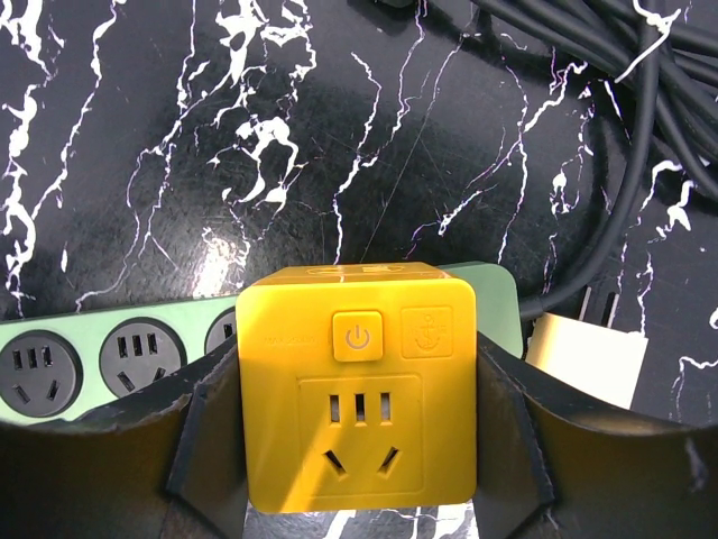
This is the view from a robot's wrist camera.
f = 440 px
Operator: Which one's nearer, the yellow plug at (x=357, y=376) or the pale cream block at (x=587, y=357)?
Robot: the yellow plug
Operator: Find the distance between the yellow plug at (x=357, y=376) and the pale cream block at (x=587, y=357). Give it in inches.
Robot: about 4.7 inches
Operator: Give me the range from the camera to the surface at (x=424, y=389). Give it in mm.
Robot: about 106 millimetres
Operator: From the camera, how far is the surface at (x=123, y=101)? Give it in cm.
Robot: about 20.6 centimetres
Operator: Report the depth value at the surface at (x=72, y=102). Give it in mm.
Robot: about 207 millimetres
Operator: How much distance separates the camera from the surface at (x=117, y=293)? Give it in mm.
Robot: about 210 millimetres
